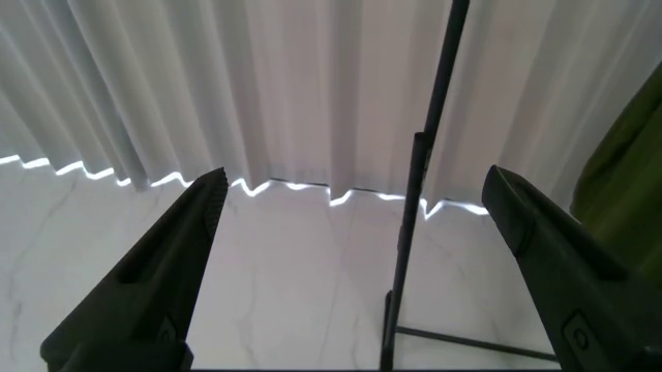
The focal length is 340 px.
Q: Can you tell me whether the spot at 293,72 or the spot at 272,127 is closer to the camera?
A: spot at 293,72
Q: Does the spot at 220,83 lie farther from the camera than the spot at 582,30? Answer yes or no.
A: Yes
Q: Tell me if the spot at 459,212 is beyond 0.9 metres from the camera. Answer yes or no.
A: Yes
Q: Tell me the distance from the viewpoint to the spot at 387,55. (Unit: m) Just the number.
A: 1.19
